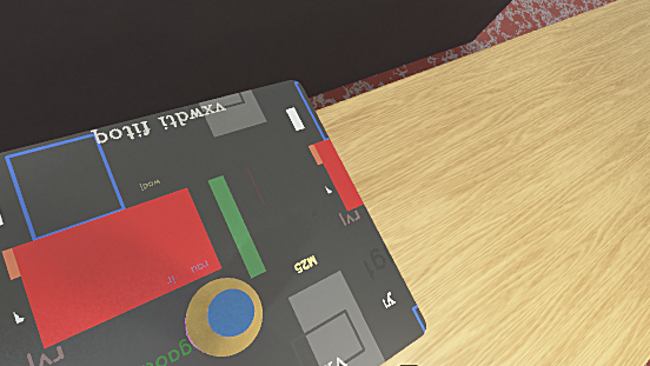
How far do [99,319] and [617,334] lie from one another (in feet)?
2.084

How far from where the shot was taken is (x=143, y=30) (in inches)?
28.07

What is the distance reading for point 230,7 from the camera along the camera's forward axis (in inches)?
30.52

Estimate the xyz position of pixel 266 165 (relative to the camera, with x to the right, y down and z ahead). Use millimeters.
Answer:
(-68, -21, 465)

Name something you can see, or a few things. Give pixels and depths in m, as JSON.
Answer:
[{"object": "bottle", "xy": [224, 317], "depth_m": 0.262}]

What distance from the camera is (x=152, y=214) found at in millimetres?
407

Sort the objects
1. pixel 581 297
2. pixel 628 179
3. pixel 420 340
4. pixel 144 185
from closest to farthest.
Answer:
pixel 144 185 → pixel 420 340 → pixel 581 297 → pixel 628 179

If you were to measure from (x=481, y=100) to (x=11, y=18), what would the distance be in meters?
0.700

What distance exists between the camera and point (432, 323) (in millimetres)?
463

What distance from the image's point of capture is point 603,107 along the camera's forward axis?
2.348 feet

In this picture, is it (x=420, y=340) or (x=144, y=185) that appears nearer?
(x=144, y=185)

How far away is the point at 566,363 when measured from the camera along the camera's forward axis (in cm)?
50.2

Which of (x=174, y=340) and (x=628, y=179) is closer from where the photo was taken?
(x=174, y=340)

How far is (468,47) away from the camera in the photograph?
176.7cm

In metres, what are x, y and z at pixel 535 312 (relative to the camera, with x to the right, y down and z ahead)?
(0.272, 0.167, 0.513)

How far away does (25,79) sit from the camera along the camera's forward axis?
680mm

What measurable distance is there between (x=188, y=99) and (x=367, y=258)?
2.396ft

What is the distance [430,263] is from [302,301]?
0.558 feet
